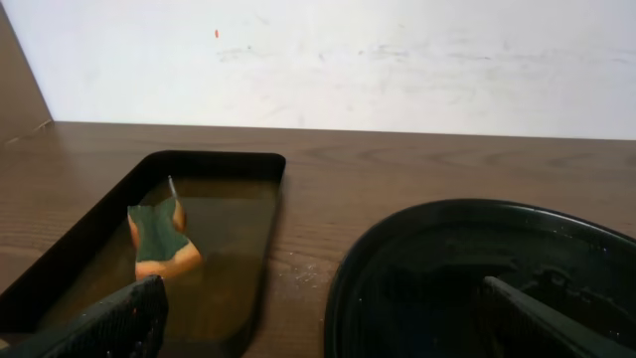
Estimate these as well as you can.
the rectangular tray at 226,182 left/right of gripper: left
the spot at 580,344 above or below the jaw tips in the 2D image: below
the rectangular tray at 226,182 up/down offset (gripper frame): 12.4 cm down
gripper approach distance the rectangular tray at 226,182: 32.2 cm
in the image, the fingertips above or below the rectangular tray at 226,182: below
